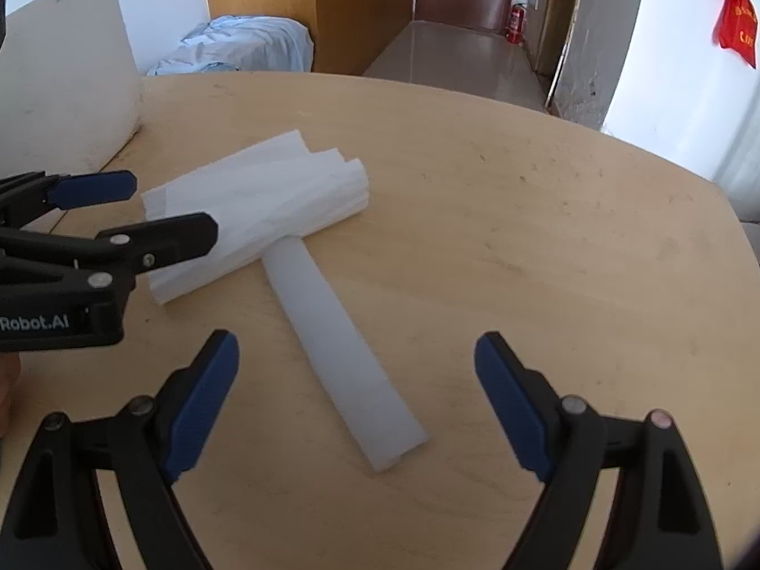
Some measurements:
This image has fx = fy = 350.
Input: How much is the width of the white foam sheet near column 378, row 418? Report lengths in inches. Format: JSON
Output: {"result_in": 0.9}
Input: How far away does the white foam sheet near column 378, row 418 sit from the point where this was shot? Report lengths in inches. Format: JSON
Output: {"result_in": 4.4}
